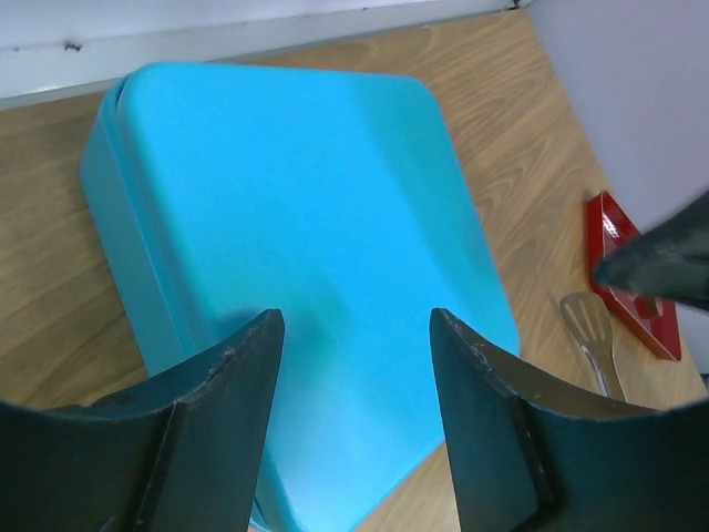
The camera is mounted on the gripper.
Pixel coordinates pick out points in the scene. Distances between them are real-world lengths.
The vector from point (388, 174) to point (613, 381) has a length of 0.378 metres.
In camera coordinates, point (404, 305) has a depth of 0.202 metres.
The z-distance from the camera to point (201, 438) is 0.075 metres.
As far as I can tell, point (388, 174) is 0.218 metres from the camera.
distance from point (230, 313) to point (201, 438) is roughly 0.077 metres
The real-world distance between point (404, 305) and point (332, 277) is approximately 0.042 metres.
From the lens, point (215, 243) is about 0.151 metres away.
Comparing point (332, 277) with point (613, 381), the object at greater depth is point (613, 381).
